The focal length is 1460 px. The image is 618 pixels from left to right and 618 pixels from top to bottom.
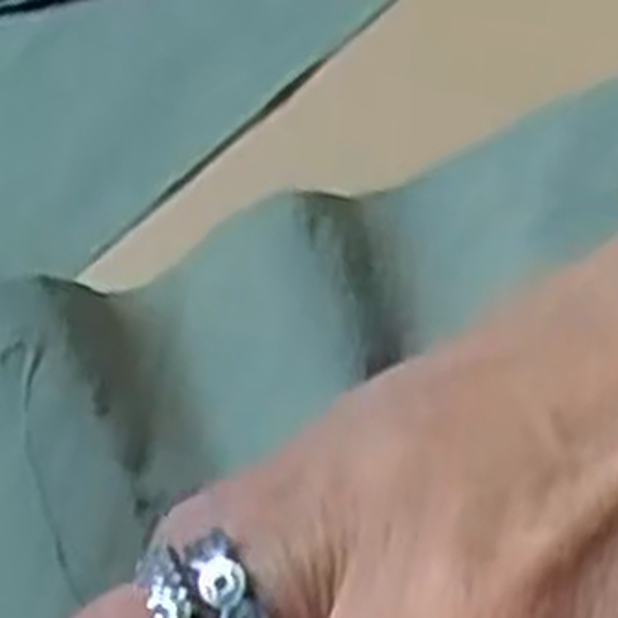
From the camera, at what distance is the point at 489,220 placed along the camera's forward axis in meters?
0.228

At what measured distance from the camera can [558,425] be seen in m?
0.158

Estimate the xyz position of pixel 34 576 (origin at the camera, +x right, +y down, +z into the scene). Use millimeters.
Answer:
(-35, 34, 191)

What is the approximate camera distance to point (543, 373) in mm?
165

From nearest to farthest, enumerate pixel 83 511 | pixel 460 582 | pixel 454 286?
1. pixel 460 582
2. pixel 83 511
3. pixel 454 286

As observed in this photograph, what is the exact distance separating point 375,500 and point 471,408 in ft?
0.052

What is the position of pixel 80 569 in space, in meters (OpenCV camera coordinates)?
(-0.029, 0.034, 0.191)

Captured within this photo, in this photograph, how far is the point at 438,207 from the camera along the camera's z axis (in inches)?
9.12

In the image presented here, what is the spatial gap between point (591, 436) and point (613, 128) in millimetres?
92

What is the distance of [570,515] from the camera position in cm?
14.9

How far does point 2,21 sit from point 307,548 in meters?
0.143

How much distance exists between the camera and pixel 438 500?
155 mm

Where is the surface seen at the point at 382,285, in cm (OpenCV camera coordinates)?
(1.1, -0.4, 22.3)

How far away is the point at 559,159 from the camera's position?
9.22 inches

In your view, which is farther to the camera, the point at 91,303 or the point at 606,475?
the point at 91,303

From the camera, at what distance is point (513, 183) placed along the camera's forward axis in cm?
23.2

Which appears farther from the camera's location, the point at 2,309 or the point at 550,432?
the point at 2,309

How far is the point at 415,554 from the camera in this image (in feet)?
0.497

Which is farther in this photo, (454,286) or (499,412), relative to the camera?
(454,286)

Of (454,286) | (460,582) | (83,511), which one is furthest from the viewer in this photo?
(454,286)

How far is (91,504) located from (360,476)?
0.156ft

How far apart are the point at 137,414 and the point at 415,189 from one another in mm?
62
